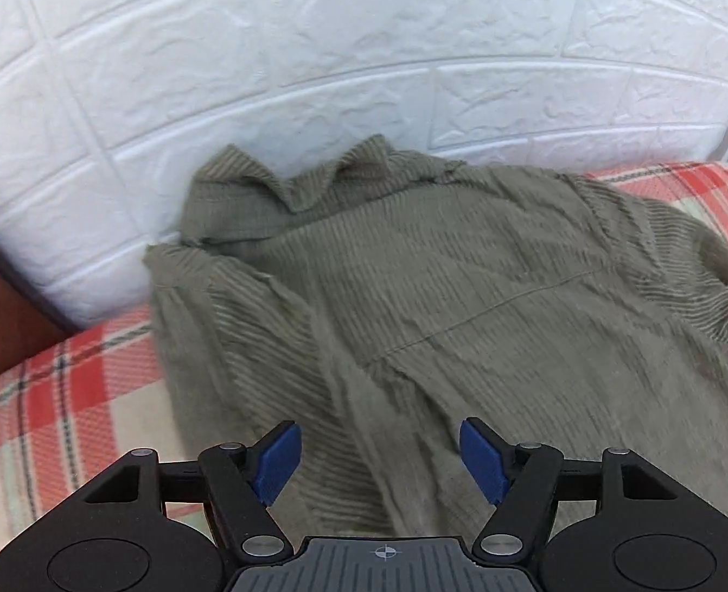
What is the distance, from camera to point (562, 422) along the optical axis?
0.620 feet

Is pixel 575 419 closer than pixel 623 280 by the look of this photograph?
Yes

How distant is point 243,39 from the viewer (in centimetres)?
16.1

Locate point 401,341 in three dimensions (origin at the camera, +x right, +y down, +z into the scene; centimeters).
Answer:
(1.9, 2.3, 20.6)

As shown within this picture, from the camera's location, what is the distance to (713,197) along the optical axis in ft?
0.93

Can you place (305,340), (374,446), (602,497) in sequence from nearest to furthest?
(602,497), (374,446), (305,340)

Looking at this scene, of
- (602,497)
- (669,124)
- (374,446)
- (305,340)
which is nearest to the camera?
(602,497)

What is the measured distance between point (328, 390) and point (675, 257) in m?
0.26

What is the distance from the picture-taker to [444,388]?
194mm

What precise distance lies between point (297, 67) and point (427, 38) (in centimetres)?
7.5

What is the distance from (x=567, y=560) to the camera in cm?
4.9

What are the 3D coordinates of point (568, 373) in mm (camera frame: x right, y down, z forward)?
(113, 42, 201)

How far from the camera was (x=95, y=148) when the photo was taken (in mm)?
170

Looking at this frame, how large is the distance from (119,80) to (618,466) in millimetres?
241

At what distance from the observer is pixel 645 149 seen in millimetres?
340

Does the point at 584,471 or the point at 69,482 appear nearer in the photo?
the point at 584,471

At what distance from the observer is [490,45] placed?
20.9 cm

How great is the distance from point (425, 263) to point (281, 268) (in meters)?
0.08

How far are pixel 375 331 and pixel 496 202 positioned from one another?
123mm

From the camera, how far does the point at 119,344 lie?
0.23 m

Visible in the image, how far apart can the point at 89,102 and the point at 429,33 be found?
0.18 metres

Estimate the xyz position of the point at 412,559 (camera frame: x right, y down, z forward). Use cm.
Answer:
(0.7, 4.3, 5.5)

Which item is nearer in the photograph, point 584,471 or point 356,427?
point 584,471
